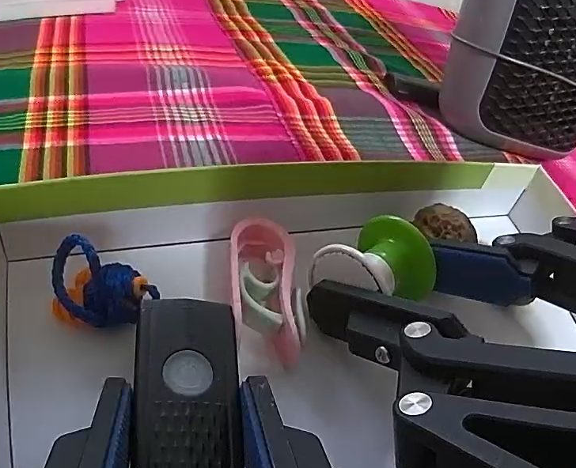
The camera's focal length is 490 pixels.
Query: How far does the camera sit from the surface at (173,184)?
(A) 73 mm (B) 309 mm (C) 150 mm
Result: (C) 150 mm
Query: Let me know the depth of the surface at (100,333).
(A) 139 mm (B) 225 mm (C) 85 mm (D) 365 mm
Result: (A) 139 mm
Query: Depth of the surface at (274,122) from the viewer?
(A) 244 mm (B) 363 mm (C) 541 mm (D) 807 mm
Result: (A) 244 mm
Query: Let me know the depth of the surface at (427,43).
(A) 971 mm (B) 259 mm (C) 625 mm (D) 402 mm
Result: (D) 402 mm
